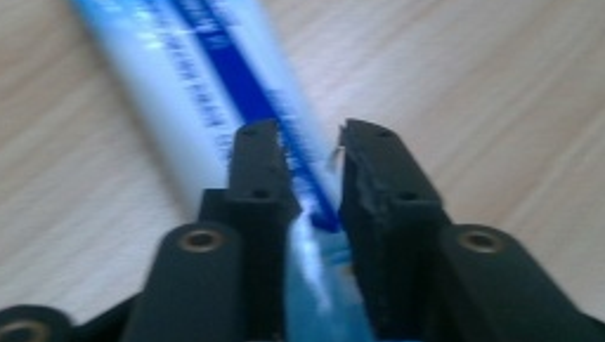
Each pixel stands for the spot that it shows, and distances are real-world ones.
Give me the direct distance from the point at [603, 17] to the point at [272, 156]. 17.1 cm
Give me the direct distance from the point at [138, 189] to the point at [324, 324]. 7.2 cm
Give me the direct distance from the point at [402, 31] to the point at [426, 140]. 4.2 cm
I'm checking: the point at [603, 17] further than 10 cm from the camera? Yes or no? Yes
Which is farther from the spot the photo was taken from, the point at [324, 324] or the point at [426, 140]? The point at [426, 140]
